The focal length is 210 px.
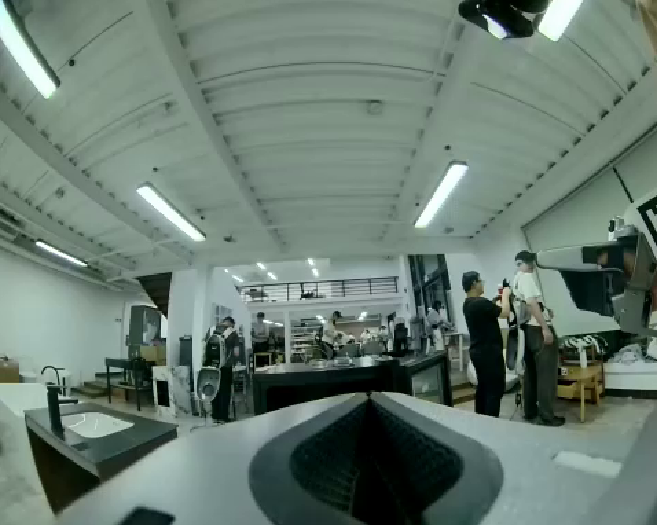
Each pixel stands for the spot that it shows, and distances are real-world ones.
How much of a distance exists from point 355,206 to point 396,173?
0.73 meters

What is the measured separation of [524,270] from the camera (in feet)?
5.73

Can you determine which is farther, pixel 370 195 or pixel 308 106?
pixel 370 195

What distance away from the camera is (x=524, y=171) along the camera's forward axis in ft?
5.75

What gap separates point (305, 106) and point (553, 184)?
9.726ft

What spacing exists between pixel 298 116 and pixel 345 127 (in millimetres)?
400

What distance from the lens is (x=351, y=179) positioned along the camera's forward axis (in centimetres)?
224.1

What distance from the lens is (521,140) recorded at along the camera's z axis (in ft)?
4.65

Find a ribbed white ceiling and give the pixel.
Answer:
(301, 85)

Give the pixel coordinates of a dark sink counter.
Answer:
(117, 444)

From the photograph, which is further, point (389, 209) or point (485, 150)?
point (389, 209)

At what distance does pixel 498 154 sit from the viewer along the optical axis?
1.65 m

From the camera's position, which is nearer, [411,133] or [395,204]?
[411,133]

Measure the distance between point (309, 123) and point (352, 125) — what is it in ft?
1.18

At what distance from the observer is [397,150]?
1841 millimetres

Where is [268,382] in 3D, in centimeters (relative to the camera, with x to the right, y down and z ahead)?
(-15.6, 28.8, 45.9)

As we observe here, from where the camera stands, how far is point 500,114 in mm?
1259

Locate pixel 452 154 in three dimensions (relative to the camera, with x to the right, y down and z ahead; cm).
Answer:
(122.2, -115.6, 178.5)

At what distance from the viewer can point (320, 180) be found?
227.3 cm
